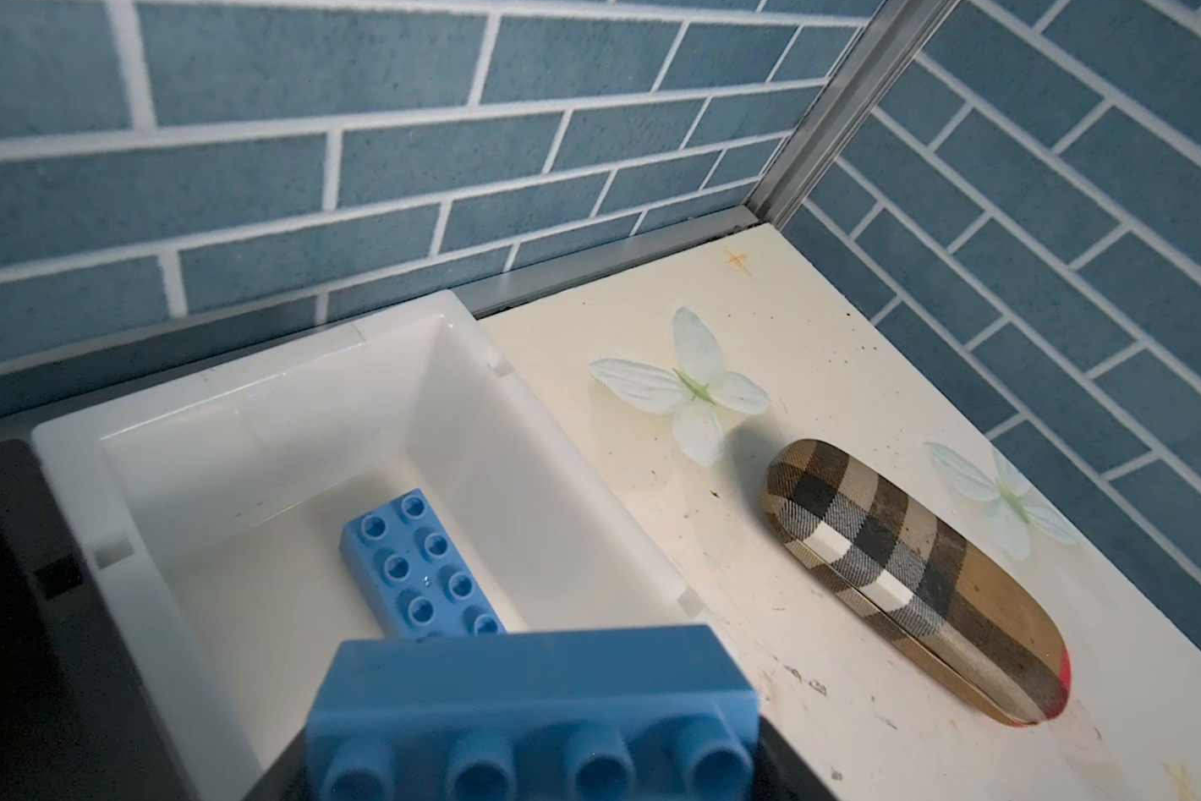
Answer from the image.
Q1. For someone standing behind the camera and looking the same way, is the plaid case at (921, 580) to their left or right?
(1) right
(2) left
A1. (1) right

Q2. If the centre marker had to be moved to sit on the plaid case at (921, 580), should the marker go left or right?
(1) left
(2) right
A2. (2) right

